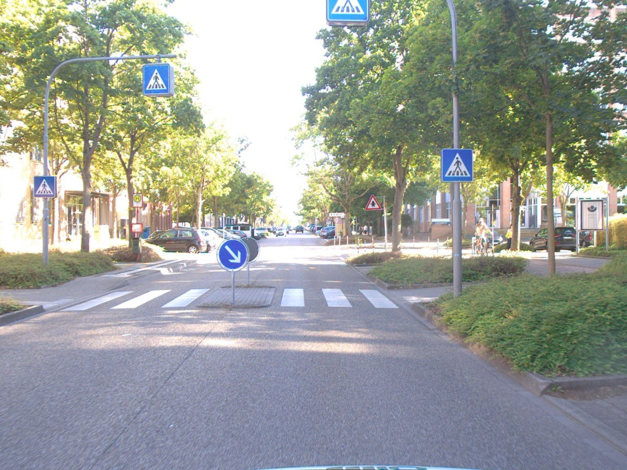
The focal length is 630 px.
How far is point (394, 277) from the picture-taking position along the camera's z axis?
18.5 m

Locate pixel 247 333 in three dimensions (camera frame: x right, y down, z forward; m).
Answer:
(-1.00, 1.42, 9.71)

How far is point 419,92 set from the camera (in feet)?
64.0

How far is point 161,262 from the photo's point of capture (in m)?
29.5

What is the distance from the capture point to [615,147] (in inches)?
478

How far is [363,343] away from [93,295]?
978 cm

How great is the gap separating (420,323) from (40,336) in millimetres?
6172

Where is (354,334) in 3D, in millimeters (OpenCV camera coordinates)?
(638, 1451, 9686)

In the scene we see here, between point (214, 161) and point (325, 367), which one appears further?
point (214, 161)

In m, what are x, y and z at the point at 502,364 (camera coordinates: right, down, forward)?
(2.23, 1.46, 7.40)

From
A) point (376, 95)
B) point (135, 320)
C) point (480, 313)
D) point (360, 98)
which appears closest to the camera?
point (480, 313)

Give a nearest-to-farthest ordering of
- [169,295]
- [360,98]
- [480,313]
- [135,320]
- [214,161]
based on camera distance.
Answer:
[480,313], [135,320], [169,295], [360,98], [214,161]

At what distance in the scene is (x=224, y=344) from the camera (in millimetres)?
8603

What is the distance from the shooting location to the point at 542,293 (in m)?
8.55

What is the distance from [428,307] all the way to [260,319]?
333 cm

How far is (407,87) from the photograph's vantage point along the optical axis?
18895mm

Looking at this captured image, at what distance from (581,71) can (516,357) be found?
7621mm

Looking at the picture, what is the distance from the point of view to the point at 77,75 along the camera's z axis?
21.3m

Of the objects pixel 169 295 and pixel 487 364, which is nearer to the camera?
pixel 487 364

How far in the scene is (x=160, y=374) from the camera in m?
6.95

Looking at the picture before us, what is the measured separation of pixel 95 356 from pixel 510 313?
523 cm

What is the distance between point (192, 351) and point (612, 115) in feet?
24.5

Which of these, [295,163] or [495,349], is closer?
[495,349]
